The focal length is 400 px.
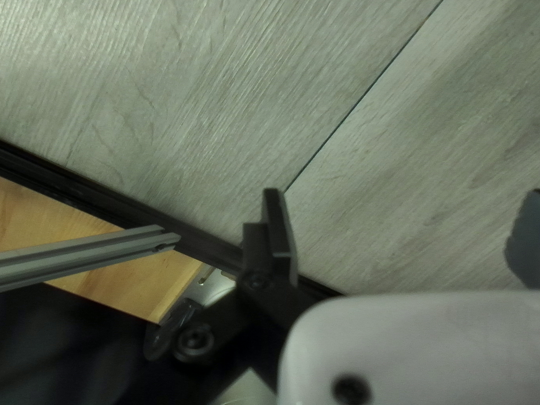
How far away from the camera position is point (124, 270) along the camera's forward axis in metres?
0.42

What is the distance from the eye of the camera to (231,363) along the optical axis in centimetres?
10.3

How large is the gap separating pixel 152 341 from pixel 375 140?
1.083ft

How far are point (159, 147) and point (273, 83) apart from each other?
10.7 centimetres

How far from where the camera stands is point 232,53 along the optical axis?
0.29 metres

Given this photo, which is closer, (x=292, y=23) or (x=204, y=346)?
(x=204, y=346)

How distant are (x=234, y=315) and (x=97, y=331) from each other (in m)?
0.72

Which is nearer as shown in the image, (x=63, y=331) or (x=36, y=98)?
(x=36, y=98)

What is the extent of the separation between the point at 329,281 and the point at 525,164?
0.21 meters

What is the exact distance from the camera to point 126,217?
1.151ft

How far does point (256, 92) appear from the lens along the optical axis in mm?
310

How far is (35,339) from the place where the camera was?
65.5cm

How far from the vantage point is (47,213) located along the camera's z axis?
1.200 ft

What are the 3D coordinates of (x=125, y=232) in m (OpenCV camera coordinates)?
(-0.121, 0.025, 0.329)

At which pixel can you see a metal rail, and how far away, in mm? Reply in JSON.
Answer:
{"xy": [34, 259], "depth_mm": 262}

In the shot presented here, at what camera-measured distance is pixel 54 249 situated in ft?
0.90

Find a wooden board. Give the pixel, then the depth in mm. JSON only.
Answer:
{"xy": [11, 202], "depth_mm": 356}

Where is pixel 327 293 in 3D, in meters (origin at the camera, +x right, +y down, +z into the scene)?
(0.061, 0.099, 0.445)

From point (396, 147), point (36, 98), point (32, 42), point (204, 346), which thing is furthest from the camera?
point (396, 147)
